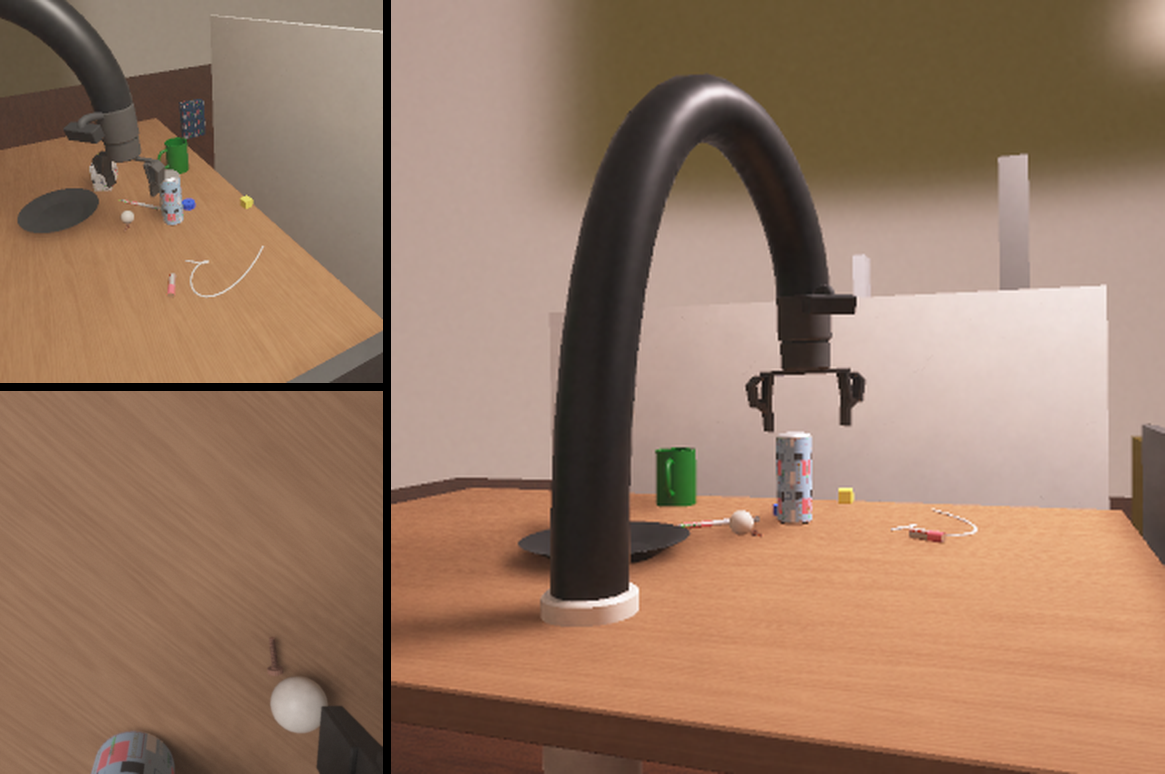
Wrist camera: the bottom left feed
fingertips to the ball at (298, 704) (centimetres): 14.7
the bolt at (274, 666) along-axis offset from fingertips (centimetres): 14.1
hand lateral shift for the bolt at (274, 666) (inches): right 2.8
